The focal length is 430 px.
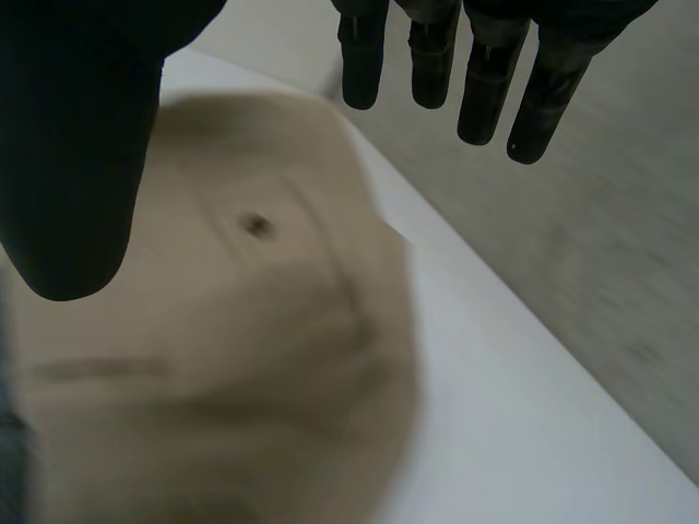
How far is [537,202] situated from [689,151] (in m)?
0.188

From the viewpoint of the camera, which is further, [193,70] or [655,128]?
[193,70]

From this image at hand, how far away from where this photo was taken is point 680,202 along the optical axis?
0.527m

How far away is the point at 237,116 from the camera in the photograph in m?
0.245

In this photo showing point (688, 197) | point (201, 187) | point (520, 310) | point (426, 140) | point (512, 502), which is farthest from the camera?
point (426, 140)

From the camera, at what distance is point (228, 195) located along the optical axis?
225 mm

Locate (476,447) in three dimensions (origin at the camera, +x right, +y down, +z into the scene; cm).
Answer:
(12.7, 18.3, 41.6)

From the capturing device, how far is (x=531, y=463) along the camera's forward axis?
42.8cm

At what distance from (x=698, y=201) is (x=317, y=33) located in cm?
71.1

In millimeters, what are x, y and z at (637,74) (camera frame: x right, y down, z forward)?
(385, -243, 562)

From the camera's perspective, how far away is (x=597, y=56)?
595mm

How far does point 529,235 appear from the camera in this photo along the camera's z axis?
657 millimetres

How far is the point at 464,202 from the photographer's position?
73.4cm

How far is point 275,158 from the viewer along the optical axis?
243 millimetres

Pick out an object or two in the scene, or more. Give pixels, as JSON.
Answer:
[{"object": "tan cloth", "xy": [241, 329]}]

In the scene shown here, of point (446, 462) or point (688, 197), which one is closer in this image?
point (446, 462)

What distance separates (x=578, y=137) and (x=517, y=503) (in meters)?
0.489

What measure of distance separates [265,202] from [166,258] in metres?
0.073
